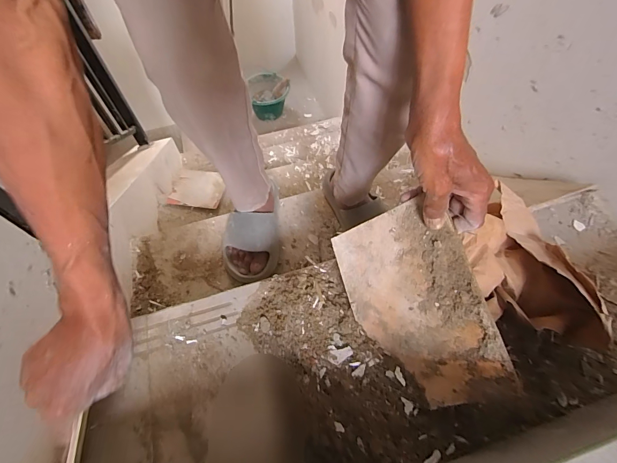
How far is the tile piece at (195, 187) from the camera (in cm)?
105.9
